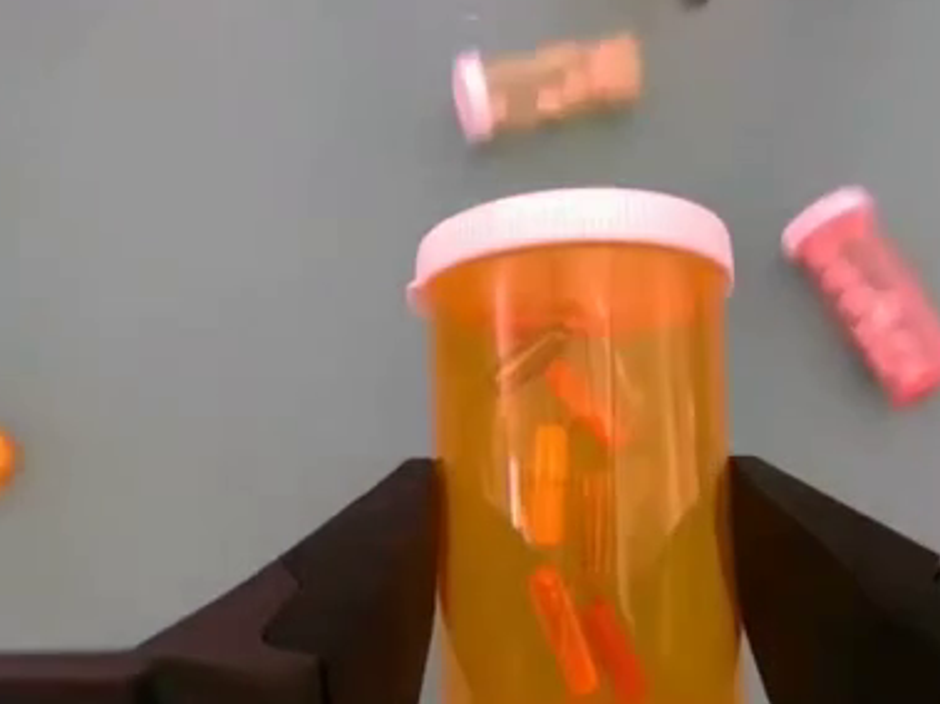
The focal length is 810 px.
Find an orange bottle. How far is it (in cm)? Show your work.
Pixel: (569, 497)
Edges: (444, 522), (722, 507)
Size in the image = √((722 − 444)² + (522 − 507)²) = 278 px
Real size ≈ 3.2 cm
Distance = focal length × real size / size in the image = 810 × 3.2 / 278 = 9.3 cm
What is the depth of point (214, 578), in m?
0.22
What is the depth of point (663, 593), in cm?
8.5
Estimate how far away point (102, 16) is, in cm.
31.6
